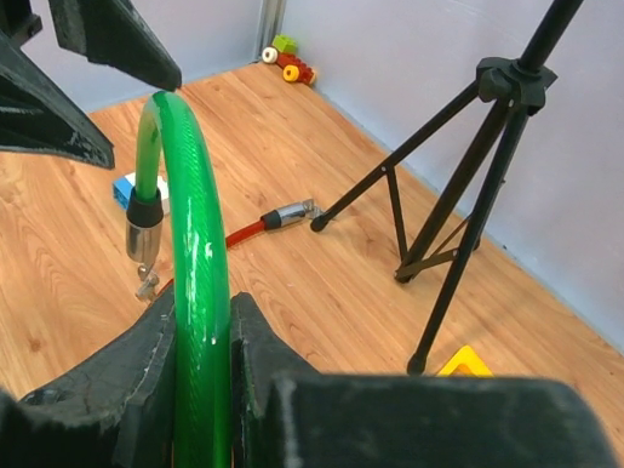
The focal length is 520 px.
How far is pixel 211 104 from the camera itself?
847 mm

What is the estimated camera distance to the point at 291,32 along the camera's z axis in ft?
3.136

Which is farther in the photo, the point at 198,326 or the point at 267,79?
the point at 267,79

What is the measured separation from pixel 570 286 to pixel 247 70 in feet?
2.002

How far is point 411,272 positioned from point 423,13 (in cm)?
36.4

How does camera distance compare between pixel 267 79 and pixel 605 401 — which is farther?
pixel 267 79

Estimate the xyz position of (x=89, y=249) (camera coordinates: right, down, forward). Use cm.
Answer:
(-27.7, 1.9, 61.2)

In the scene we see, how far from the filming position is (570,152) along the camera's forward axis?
2.202ft

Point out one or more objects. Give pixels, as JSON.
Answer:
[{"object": "thick green cable", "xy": [188, 190]}]

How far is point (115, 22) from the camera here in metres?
0.246

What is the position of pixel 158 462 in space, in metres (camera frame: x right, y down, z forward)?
(-0.025, 0.037, 0.082)

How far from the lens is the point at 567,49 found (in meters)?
0.631

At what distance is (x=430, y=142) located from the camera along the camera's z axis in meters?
0.819

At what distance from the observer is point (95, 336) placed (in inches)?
21.40

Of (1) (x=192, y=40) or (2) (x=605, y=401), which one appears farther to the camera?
(1) (x=192, y=40)

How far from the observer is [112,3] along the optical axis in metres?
0.240

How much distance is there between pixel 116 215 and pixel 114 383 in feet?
2.052

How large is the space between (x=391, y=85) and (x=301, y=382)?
83.9 centimetres
